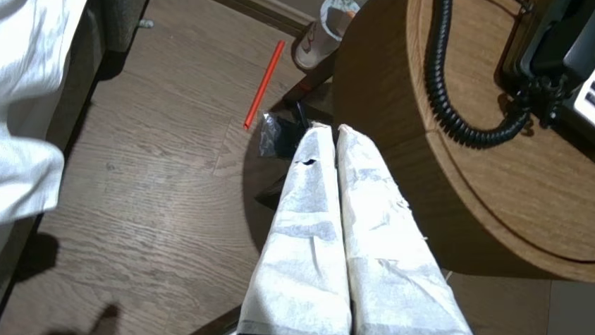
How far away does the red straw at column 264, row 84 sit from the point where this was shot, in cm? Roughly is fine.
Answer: The depth is 103 centimeters.
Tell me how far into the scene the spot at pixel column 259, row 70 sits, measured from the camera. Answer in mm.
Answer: About 1026 millimeters from the camera.
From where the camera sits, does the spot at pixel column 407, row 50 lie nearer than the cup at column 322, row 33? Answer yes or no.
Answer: yes
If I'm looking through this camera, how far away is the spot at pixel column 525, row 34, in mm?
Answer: 426 millimeters from the camera.
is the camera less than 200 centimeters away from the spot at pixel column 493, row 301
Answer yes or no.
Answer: yes
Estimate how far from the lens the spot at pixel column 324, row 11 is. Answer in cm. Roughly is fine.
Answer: Somewhere near 90 centimeters.
